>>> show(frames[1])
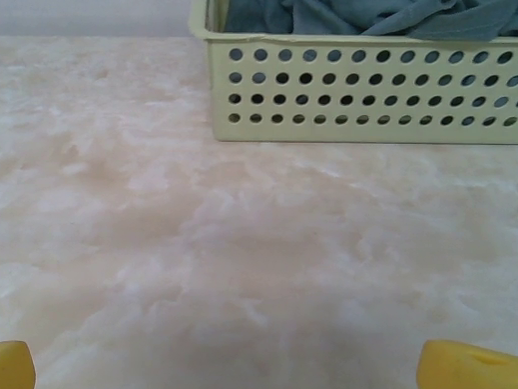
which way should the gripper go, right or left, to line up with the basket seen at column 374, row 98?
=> right
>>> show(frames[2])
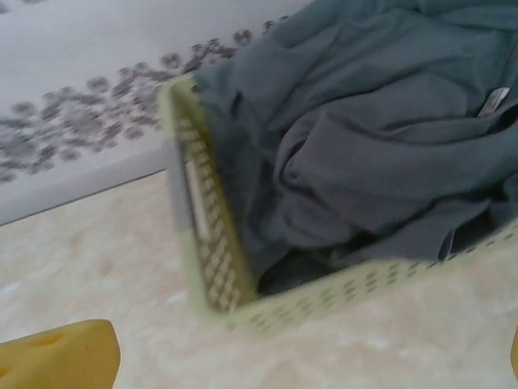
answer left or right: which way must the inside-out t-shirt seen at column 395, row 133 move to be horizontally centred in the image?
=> left
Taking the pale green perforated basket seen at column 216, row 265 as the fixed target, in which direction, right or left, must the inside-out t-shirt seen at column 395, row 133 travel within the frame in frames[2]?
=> left
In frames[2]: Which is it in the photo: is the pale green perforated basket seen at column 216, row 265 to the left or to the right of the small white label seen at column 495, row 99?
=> left
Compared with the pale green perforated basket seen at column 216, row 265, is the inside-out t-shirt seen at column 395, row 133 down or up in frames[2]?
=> up
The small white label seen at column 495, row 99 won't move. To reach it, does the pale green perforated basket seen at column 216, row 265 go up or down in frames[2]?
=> up
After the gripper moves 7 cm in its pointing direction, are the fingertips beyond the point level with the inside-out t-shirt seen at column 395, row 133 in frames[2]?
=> no
